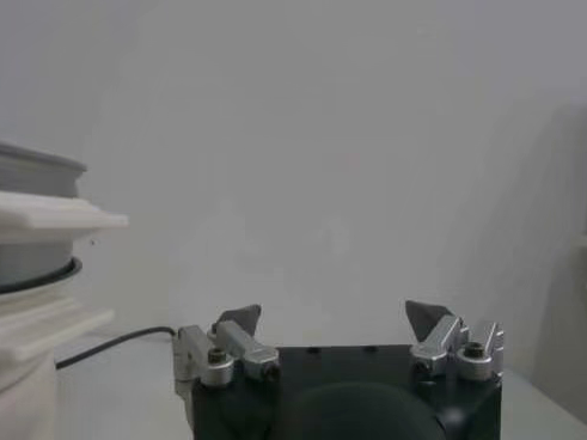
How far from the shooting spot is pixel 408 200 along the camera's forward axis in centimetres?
57.3

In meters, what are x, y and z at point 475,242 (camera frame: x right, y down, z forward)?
(0.277, 0.034, 0.579)

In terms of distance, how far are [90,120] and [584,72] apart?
739 millimetres

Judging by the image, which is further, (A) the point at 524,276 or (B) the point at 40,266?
(A) the point at 524,276

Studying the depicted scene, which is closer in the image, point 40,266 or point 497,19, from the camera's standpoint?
point 40,266

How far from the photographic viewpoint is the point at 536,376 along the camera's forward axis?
0.58 m

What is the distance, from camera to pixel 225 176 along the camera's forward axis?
55.9 centimetres

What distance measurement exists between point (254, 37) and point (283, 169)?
18.6 centimetres

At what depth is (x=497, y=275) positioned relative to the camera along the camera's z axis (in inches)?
22.87

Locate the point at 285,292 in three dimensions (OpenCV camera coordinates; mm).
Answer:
(-11, 104, 566)

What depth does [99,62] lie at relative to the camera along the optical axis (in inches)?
21.57

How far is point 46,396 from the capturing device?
27.5 centimetres

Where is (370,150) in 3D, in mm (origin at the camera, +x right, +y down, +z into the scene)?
(112, -101, 569)

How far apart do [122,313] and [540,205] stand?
0.64 meters

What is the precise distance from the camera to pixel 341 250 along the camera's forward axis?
0.57 metres

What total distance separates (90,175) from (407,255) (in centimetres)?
45.7

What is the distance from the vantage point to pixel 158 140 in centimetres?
55.4

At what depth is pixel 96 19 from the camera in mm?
546

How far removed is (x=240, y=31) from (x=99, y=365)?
465 mm

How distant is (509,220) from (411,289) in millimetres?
188

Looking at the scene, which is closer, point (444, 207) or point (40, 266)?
point (40, 266)
